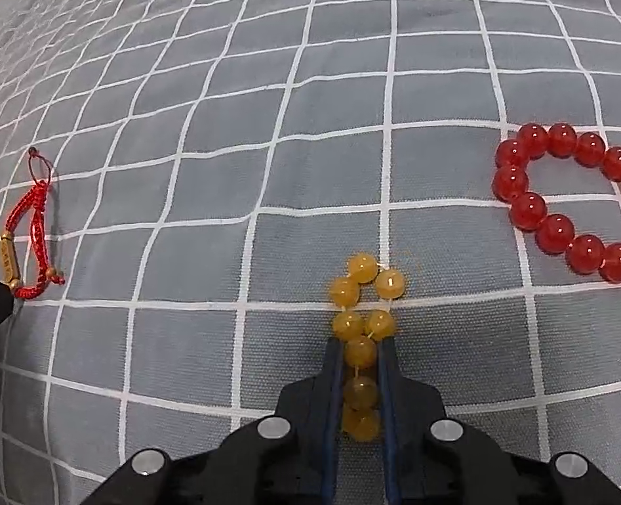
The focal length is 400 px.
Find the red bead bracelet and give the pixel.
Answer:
(583, 209)

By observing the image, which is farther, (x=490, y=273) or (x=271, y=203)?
(x=271, y=203)

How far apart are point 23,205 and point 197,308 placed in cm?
15.7

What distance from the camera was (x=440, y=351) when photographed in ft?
0.405

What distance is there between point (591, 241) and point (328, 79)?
0.458 ft

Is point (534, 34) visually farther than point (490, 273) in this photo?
Yes

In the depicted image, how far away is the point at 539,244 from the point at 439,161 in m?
0.051

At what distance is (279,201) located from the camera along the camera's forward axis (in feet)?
0.528

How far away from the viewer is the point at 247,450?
0.073 meters

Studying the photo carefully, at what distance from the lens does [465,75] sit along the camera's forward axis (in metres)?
0.169

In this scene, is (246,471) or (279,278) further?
(279,278)

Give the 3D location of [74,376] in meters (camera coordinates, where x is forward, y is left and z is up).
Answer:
(0.152, 0.107, -0.054)

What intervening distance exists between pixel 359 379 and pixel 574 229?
0.097 meters

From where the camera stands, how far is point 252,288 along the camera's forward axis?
14.7 centimetres

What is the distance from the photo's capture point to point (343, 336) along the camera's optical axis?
12.7cm

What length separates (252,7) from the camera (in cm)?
23.5

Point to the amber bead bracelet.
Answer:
(364, 314)

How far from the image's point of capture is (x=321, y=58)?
0.195 meters

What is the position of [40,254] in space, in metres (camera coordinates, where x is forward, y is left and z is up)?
(0.180, 0.144, -0.001)
